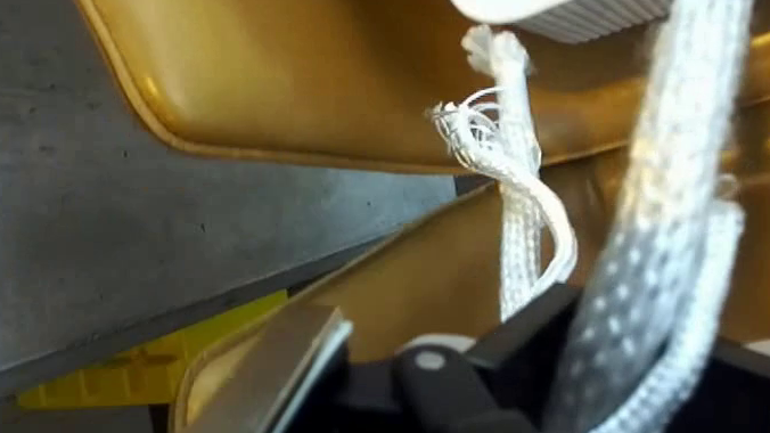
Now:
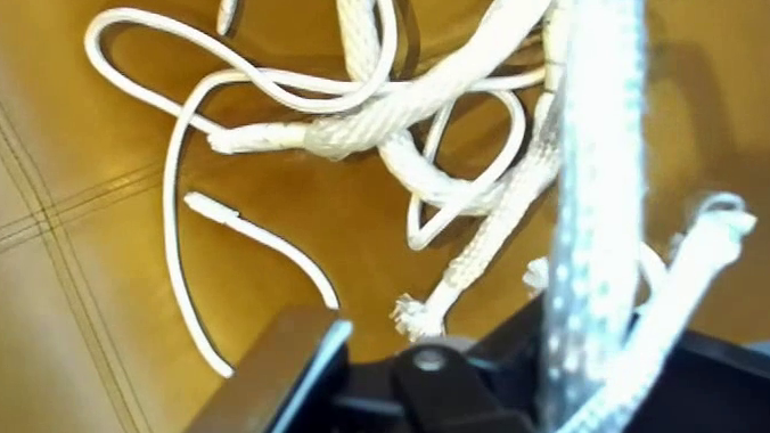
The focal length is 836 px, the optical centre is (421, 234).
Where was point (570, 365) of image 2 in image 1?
moved
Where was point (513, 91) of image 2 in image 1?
out of view
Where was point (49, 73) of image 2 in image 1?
hidden
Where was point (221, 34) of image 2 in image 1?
out of view
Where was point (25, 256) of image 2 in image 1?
out of view
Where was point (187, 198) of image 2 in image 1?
out of view
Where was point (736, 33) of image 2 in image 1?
out of view
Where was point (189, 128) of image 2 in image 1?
out of view
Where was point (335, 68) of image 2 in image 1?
out of view
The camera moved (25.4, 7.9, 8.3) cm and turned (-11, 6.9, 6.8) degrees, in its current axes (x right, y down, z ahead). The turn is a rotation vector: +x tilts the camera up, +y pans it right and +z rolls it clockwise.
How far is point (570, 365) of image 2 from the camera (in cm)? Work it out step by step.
In image 1: it moved, so can't triangulate
Depth by eye: about 13.9 cm
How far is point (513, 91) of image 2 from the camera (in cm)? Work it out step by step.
In image 1: out of view, so can't triangulate
Depth by eye: about 39.9 cm
